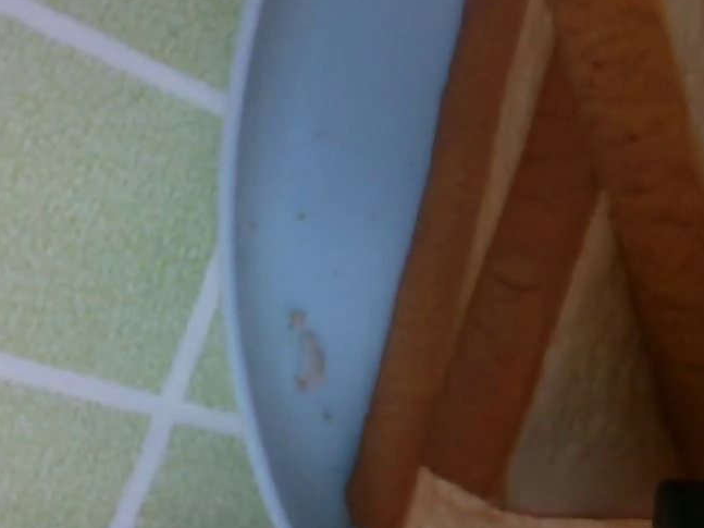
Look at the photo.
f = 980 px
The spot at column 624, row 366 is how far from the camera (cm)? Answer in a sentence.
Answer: The camera is separated from the spot at column 624, row 366 by 11.8cm.
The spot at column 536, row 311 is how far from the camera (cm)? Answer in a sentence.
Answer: The camera is separated from the spot at column 536, row 311 by 11.9cm.
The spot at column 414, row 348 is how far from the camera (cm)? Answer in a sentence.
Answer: The camera is separated from the spot at column 414, row 348 by 13.3cm.
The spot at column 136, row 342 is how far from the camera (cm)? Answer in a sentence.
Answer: The camera is separated from the spot at column 136, row 342 by 13.0cm.
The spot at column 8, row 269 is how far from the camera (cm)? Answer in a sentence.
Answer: The camera is separated from the spot at column 8, row 269 by 12.2cm.
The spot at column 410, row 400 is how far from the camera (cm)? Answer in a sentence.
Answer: The camera is separated from the spot at column 410, row 400 by 13.2cm.
